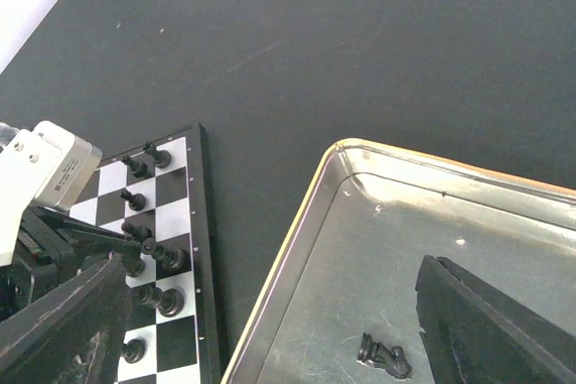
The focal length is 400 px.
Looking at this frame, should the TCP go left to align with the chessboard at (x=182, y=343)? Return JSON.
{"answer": true}
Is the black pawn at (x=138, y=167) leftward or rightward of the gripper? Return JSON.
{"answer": "left"}
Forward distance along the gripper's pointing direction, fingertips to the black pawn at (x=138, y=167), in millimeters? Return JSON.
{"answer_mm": 243}
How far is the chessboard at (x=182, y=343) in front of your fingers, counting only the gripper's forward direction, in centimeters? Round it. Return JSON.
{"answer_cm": 11}
